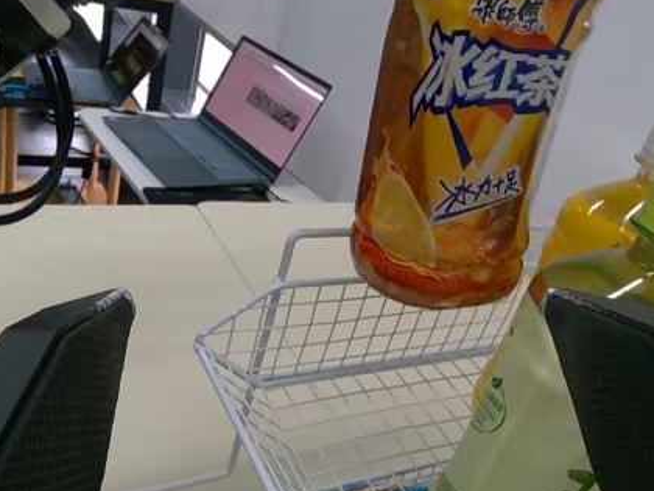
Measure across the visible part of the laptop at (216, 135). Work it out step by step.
Physical size ~ 36.6 cm
Endpoints: (152, 173), (316, 77)
Size in pixels = sqrt((316 - 152)**2 + (173 - 77)**2) = 190 px
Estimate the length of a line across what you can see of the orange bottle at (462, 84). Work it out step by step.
Physical size ~ 5.2 cm
Endpoints: (382, 61), (551, 111)
Size in pixels = sqrt((551 - 382)**2 + (111 - 61)**2) = 176 px
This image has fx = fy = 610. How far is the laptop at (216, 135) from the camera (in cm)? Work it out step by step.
Depth = focal length * physical size / size in pixels = 610 * 36.6 / 190 = 117.5 cm
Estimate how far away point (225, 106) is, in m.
1.310
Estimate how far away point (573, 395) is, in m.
0.095
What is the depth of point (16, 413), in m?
0.063
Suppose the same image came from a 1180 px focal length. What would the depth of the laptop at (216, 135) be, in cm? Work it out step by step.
Depth = focal length * physical size / size in pixels = 1180 * 36.6 / 190 = 227.3 cm
